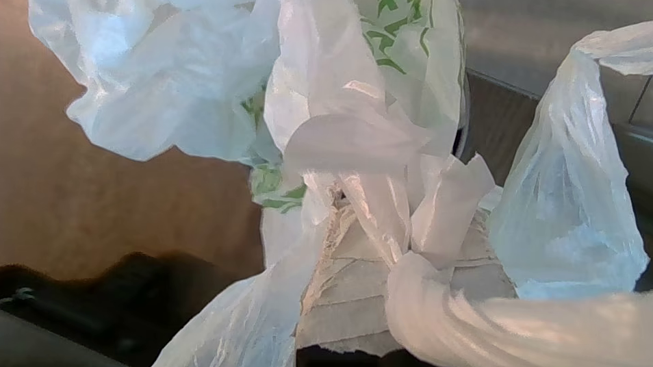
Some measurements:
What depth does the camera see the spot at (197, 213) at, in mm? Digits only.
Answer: 727
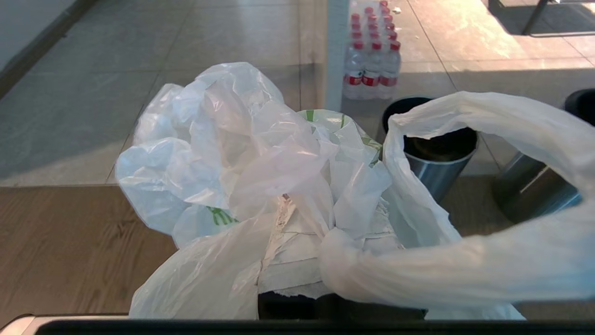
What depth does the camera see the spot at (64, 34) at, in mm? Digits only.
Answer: 1548
